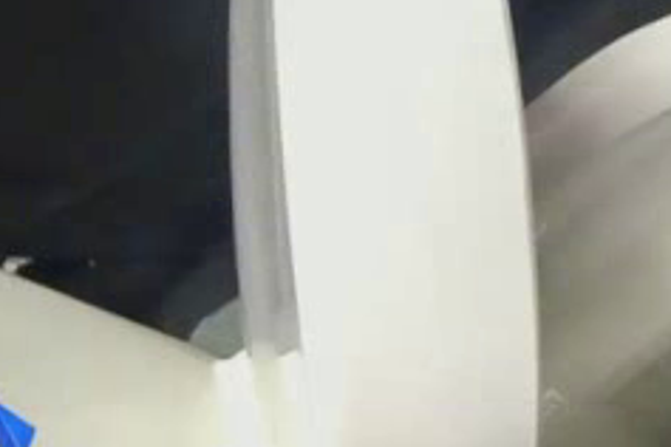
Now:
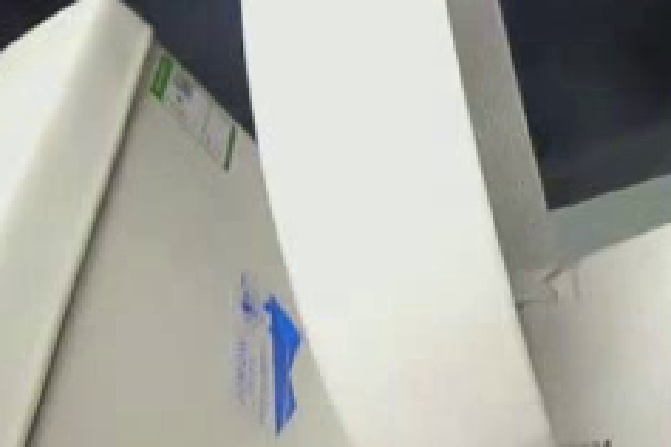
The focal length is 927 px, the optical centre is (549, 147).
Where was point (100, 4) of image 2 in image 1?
out of view
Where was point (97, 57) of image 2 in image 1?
out of view
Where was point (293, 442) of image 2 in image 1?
out of view
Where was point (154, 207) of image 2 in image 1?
out of view
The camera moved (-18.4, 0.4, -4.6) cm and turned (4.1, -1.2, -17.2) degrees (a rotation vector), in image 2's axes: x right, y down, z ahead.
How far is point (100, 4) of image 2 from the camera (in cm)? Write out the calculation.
Same point in image 1: out of view, so can't triangulate
Estimated depth ≈ 45.4 cm
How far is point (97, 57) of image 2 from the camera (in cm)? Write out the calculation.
Same point in image 1: out of view, so can't triangulate
Estimated depth ≈ 42.1 cm
